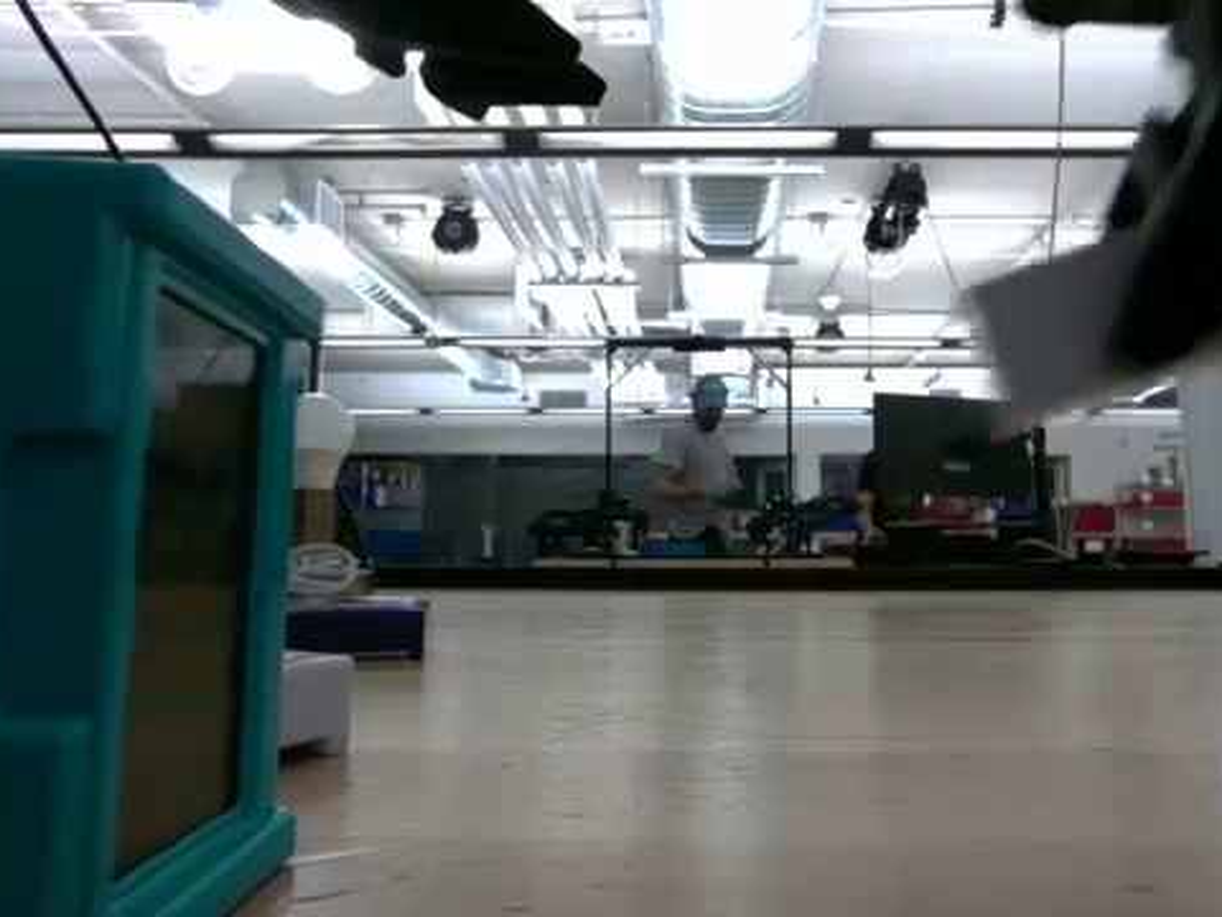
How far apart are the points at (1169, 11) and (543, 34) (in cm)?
21.2
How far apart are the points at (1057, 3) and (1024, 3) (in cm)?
0.9
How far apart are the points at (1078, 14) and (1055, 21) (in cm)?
0.6
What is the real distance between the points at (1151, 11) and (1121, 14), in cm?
0.7
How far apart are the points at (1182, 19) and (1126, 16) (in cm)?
1.4
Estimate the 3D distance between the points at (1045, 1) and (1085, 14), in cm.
1.2
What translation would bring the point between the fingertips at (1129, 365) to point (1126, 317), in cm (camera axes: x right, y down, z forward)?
-0.4, -1.0, -0.7
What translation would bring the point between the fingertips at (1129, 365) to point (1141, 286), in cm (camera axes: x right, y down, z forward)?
-0.2, -1.6, -1.0
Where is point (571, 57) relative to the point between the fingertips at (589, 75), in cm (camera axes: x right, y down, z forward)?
-0.3, 0.6, -2.8
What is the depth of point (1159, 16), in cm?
22.3
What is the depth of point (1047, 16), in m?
0.231
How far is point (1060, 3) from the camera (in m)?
0.228
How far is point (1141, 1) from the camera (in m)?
0.220
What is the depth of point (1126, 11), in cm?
22.4
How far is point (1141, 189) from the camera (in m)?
0.266
